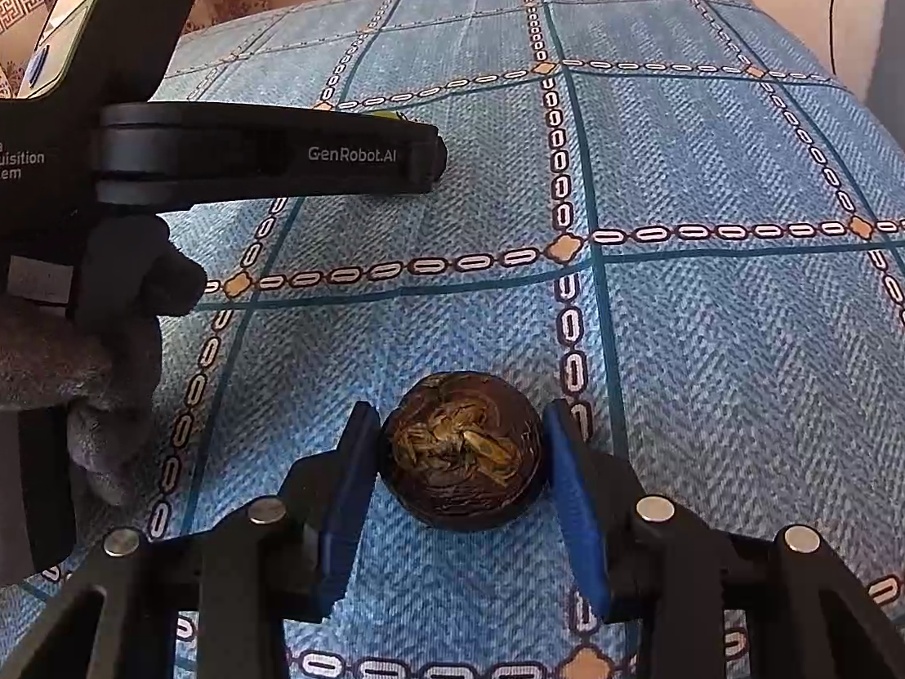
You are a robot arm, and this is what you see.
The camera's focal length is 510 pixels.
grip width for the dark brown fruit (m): 0.036
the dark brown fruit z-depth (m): 0.104
